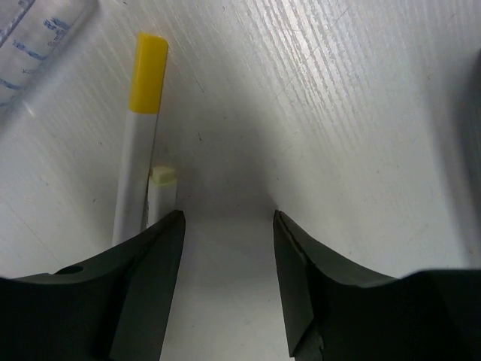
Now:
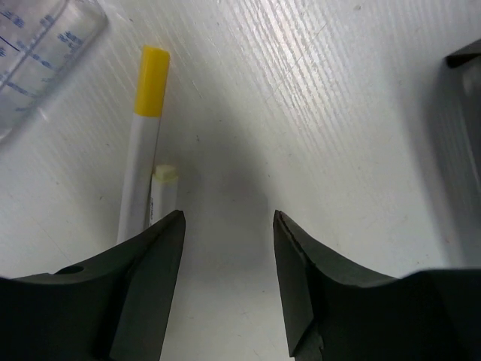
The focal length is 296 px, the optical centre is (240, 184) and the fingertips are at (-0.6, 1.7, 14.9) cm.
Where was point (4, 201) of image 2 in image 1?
out of view
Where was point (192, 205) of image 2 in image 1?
[192, 210]
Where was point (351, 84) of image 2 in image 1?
[373, 78]
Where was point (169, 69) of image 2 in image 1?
[168, 59]
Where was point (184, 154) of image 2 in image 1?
[184, 155]
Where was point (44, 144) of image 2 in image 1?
[31, 141]
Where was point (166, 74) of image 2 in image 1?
[164, 65]
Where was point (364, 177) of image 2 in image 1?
[383, 182]
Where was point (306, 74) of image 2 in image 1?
[322, 67]
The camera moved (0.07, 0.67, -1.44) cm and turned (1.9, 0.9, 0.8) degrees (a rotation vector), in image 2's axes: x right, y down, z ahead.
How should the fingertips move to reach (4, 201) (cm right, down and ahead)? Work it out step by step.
Same point in image 1: out of view, so can't triangulate
Estimated depth ≈ 15.8 cm
Right of the camera ≈ -12.9 cm
Down from the camera ≈ 0.9 cm
Offset = (right, down, depth) - fingertips = (-12.9, 0.9, 15.8) - (-0.6, 1.7, 14.9) = (-12.3, -0.8, 0.9) cm
If I closed now, would that point be between the fingertips? no
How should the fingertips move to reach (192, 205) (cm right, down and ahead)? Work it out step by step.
Same point in image 1: (192, 210)
Lens distortion: small
Corrected for the turn = (192, 210) rotated by (-1.9, -0.9, -0.8) degrees = (187, 221)
Parallax in y = 221 - 205 = 16 px
Pixels from centre = 221 - 184 = 37 px
Depth = (focal length * move down - pixels from centre * move ahead) / parallax = (296 * 0.67 - 37 * (-1.44)) / 16 = (198.32 - (-53.28)) / 16 = 251.6 / 16 = 15.7 cm
Right of the camera = (x - centre x) * depth / focal length = (192 - 240) * 15.7 / 296 = -2.5 cm
Down from the camera = (y - centre y) * depth / focal length = (205 - 184) * 15.7 / 296 = 1.1 cm
Offset = (right, down, depth) - fingertips = (-2.5, 1.1, 15.7) - (-0.6, 1.7, 14.9) = (-1.9, -0.6, 0.8) cm
If I closed now, would that point be between the fingertips? maybe
